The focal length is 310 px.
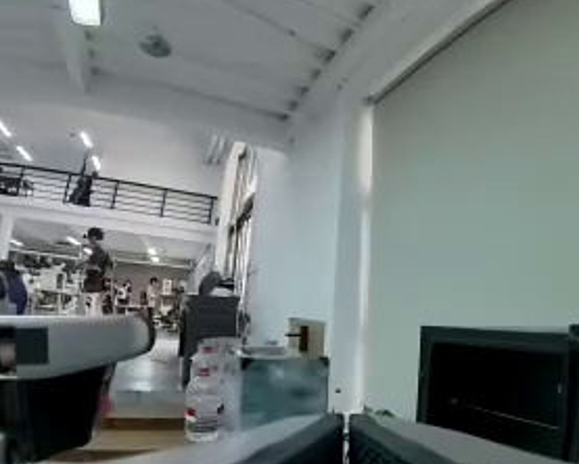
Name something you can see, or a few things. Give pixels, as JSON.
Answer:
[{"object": "fridge", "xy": [511, 391]}]

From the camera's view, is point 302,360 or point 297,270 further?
point 297,270

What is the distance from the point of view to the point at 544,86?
3.129 feet

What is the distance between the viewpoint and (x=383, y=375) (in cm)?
154.9

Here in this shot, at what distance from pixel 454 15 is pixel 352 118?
3.125 feet

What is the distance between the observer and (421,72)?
1.731 meters

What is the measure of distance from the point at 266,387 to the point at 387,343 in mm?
696

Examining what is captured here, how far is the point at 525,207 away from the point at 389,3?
1.499 meters

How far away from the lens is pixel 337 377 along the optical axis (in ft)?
5.534

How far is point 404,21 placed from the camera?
1.633 metres

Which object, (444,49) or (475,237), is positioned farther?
(444,49)

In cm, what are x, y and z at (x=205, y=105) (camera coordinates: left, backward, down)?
(80.5, -292.6, -118.9)

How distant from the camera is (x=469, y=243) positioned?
1218 mm

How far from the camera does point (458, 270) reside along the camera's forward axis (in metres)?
1.240

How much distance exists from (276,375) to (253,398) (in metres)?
0.170

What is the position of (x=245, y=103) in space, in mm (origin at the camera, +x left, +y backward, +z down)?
(445, -3017, -1245)

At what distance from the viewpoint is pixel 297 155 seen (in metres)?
2.864
